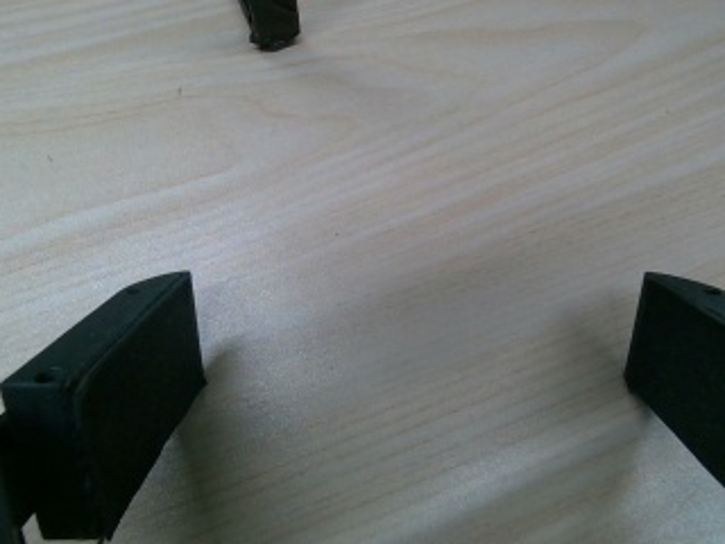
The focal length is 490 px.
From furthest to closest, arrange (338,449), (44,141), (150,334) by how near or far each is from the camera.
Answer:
(44,141) > (338,449) > (150,334)

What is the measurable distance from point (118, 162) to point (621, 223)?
0.138 meters

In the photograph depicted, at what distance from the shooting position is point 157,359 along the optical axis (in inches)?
3.09

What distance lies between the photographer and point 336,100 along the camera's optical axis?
149 millimetres

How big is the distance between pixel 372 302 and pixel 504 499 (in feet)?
0.166

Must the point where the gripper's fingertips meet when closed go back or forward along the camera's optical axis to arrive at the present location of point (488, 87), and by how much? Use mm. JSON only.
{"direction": "forward", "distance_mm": 41}

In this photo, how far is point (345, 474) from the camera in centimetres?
9.9

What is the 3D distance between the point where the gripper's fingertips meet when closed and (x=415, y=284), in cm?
0.9

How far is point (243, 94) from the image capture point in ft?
0.476

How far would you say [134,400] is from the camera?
0.072 metres

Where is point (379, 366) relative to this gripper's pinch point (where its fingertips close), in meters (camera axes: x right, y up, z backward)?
(-0.008, -0.015, 0.002)

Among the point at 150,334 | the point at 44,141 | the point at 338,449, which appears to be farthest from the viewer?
the point at 44,141

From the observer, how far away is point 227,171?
0.445 feet

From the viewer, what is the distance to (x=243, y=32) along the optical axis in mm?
156

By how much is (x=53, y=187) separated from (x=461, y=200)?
0.109 meters

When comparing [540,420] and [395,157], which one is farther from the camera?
[395,157]

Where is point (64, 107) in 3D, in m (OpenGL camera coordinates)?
(-0.085, 0.047, -0.140)

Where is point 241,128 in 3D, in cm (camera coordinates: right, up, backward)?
(-3.5, 4.2, -14.2)

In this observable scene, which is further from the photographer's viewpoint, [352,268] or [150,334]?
[352,268]

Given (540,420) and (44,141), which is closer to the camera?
(540,420)

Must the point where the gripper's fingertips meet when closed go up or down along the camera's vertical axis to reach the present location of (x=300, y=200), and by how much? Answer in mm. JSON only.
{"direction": "up", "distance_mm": 26}

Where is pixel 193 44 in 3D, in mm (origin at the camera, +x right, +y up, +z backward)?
(-53, 72, -155)

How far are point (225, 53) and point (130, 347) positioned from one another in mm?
113

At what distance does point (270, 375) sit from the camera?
10.9 centimetres

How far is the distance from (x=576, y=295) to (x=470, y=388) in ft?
0.120

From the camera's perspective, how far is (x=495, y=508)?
9.7cm

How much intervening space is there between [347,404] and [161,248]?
0.061m
